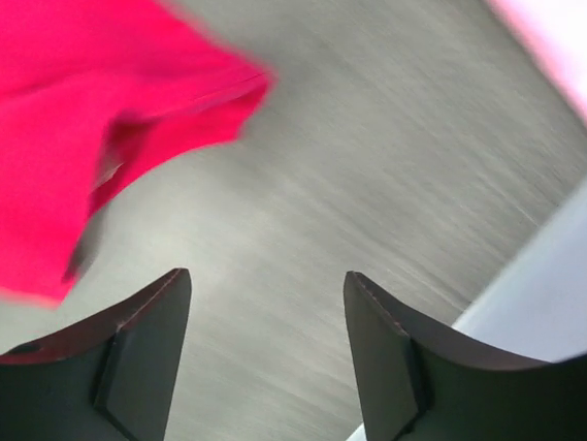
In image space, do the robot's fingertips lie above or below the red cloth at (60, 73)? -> Below
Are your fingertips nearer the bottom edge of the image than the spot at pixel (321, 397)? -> No
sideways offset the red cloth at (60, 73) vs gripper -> Left: 4.7 inches
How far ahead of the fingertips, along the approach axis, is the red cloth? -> 5.3 inches
